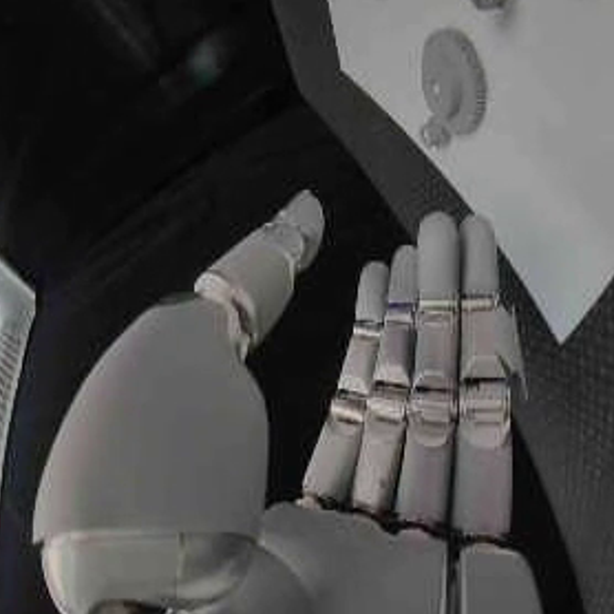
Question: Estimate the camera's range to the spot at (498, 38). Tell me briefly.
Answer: Maybe 0.118 metres.

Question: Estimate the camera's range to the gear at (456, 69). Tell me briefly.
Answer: Maybe 0.148 metres.

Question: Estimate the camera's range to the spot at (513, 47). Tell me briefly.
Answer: Maybe 0.112 metres.

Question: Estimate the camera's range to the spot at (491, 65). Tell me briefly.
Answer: Maybe 0.131 metres.

